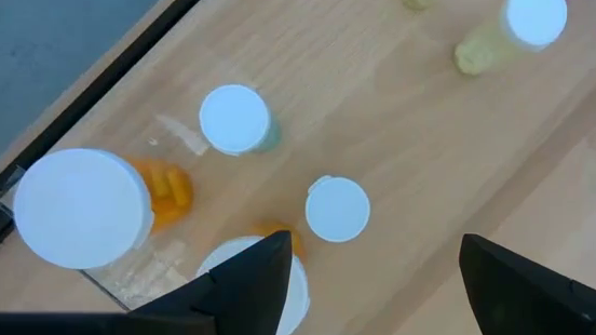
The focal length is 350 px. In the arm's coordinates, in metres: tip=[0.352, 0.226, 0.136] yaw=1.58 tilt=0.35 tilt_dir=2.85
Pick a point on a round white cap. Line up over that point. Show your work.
Round white cap: at (81, 202)
Going straight down, the gripper lands at: (361, 233)
Offset right in the image ≈ -0.104 m
Offset up in the image ≈ 0.014 m
Image right, in the arm's axes = (cos(yaw), sin(yaw)) = (cos(1.58), sin(1.58)) = (-0.009, 1.000)
Image up, in the arm's axes = (-sin(yaw), cos(yaw)) = (-1.000, -0.009)
Move = offset right × image right + offset up × image up = -0.104 × (-0.009, 1.000) + 0.014 × (-1.000, -0.009) = (-0.013, -0.104) m
Goal = tip + move = (0.352, 0.226) + (-0.013, -0.104) = (0.339, 0.122) m
Length of the move = √((-0.013)² + (-0.104)²) = 0.105 m
Lined up already (within 0.02 m)? 0.105 ≥ 0.02, so no
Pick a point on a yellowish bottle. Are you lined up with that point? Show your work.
Yellowish bottle: at (516, 34)
Going straight down, the gripper lands at: (361, 233)
Offset right in the image ≈ 0.065 m
Offset up in the image ≈ 0.082 m
Image right, in the arm's axes = (cos(yaw), sin(yaw)) = (cos(1.58), sin(1.58)) = (-0.009, 1.000)
Image up, in the arm's axes = (-sin(yaw), cos(yaw)) = (-1.000, -0.009)
Move = offset right × image right + offset up × image up = 0.065 × (-0.009, 1.000) + 0.082 × (-1.000, -0.009) = (-0.083, 0.064) m
Goal = tip + move = (0.352, 0.226) + (-0.083, 0.064) = (0.269, 0.290) m
Length of the move = √((-0.083)² + 0.064²) = 0.105 m
Lined up (within 0.02 m)? 0.105 ≥ 0.02, so no
